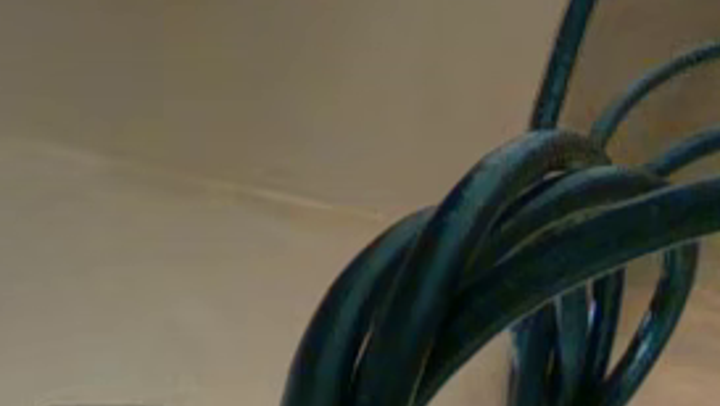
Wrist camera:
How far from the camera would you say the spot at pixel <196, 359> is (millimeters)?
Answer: ~933 mm
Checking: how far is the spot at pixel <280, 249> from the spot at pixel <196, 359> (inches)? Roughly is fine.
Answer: ~6 in
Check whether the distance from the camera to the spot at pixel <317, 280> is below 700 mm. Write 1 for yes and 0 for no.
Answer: 0
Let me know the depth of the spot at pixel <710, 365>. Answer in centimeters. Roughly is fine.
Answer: ~62 cm
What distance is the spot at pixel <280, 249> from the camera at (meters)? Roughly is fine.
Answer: ~0.95 m
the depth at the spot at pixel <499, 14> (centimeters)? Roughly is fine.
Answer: ~98 cm
